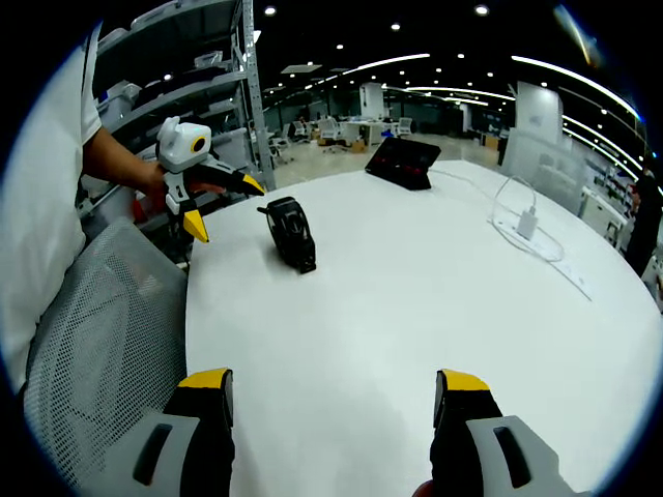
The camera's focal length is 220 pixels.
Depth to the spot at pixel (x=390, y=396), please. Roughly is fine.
16 centimeters
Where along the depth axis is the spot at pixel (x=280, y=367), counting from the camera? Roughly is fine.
19 centimeters
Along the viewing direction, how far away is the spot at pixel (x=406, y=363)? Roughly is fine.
19 centimeters
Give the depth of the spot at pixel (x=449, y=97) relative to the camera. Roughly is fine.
399 centimeters
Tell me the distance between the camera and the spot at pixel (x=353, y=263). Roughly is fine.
31 centimeters
